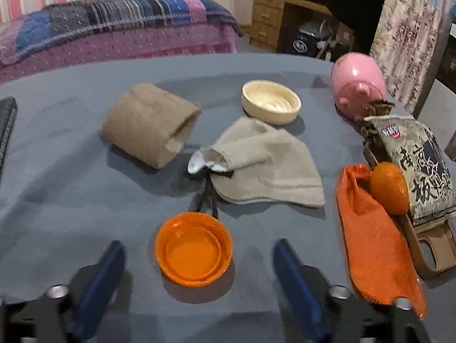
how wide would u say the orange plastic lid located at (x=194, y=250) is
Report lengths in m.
0.041 m
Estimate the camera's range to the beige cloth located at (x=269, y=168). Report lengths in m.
0.161 m
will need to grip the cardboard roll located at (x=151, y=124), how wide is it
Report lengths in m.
0.064 m
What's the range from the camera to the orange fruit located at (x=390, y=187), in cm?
14.0 cm
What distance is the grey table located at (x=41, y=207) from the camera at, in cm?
14.2 cm
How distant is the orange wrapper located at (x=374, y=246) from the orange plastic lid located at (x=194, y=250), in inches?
4.8 in
